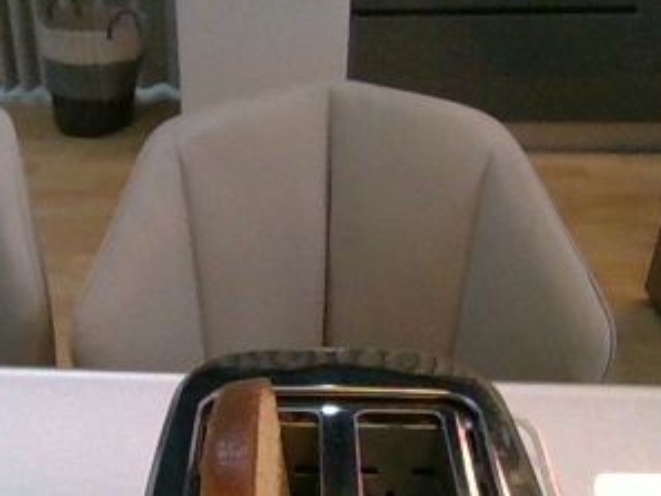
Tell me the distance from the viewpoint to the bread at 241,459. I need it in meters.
It's roughly 0.296 metres from the lens.
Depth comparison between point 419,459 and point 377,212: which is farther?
Point 377,212.
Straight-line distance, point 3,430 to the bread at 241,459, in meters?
I get 0.444 metres.
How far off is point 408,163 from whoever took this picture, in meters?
Roughly 0.897 metres from the viewpoint.
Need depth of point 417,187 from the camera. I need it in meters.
It's roughly 0.896 metres from the lens.
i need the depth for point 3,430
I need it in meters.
Close to 0.669 metres.
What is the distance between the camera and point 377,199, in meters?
Approximately 0.902 metres.
